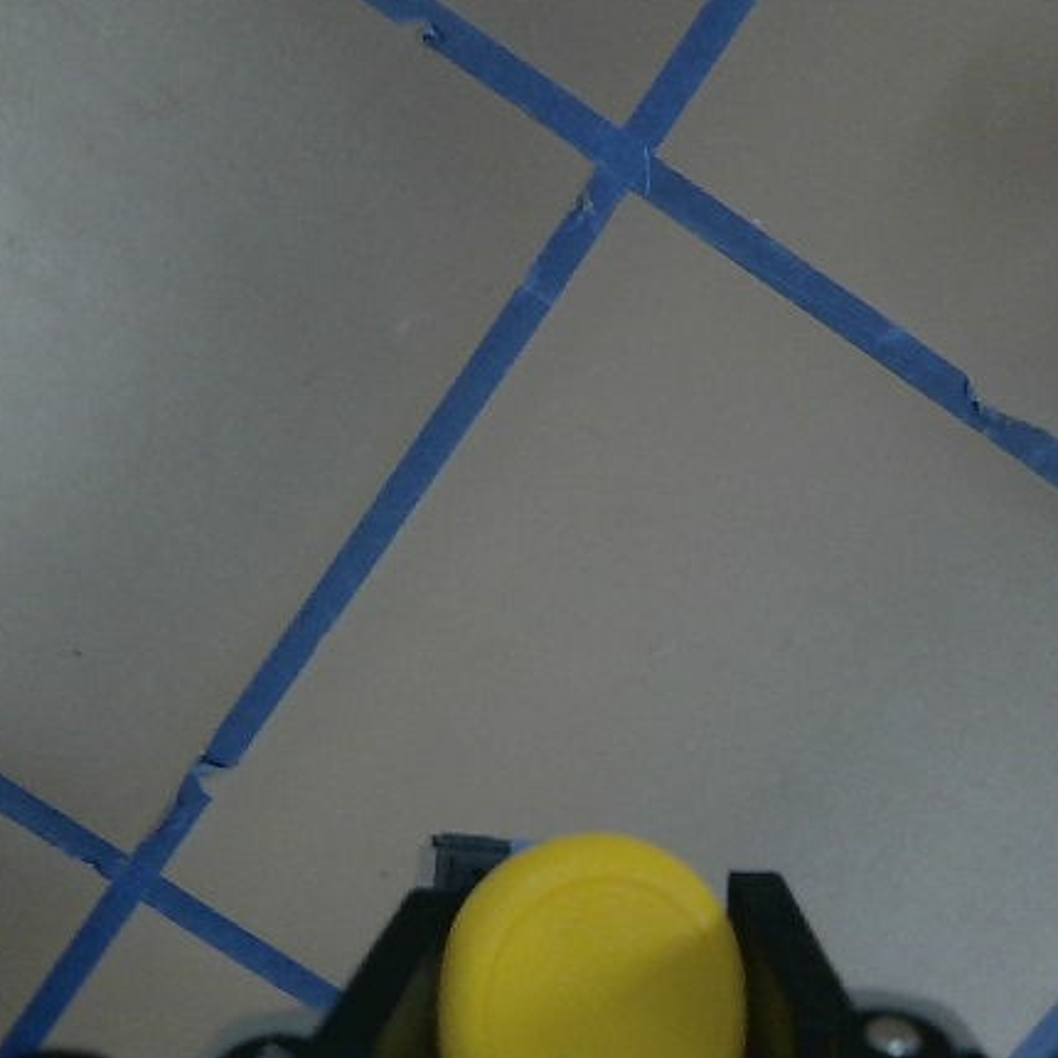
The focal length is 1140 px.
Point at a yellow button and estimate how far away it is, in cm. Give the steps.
Location: (589, 982)
Endpoints: (441, 979), (741, 979)
Apparent size = 741 - 441 = 300 px
True size ~ 3.7 cm
Distance = focal length * true size / apparent size = 1140 * 3.7 / 300 = 14.1 cm
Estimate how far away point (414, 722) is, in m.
0.316
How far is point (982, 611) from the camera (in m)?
0.303
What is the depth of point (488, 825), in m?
0.320
